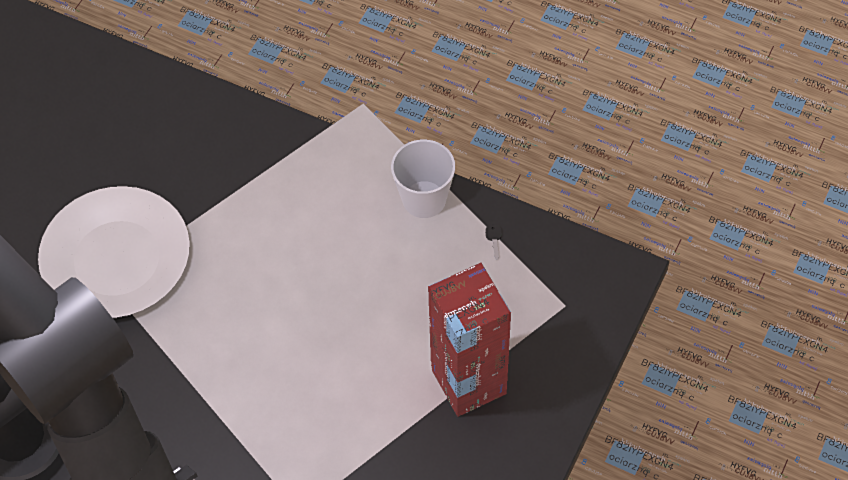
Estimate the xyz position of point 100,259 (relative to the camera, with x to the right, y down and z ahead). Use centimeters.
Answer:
(-41.5, 2.5, 209.6)

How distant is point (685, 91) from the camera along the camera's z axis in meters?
3.004

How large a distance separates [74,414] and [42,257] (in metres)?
0.733

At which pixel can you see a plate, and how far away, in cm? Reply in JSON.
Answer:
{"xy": [117, 247], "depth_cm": 210.5}

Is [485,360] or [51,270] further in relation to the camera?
[51,270]

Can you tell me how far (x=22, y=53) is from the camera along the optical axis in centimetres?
226.8

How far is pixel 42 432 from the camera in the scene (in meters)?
1.936

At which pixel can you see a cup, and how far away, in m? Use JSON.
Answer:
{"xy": [423, 176], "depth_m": 2.138}

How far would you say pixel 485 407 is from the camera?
1.988 metres

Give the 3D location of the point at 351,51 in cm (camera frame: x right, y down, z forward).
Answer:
(-13.6, -35.3, 306.4)

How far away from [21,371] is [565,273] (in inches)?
35.65

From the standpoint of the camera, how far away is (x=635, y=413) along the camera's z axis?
2686 millimetres

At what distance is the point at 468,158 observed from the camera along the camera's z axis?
2.941 metres

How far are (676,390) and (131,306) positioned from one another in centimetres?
103.8

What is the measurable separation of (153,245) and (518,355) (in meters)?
0.492

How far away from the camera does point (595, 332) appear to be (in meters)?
2.035

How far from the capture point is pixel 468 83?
302.3 centimetres

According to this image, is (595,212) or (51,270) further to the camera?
(595,212)

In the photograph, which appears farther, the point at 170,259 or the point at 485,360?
the point at 170,259
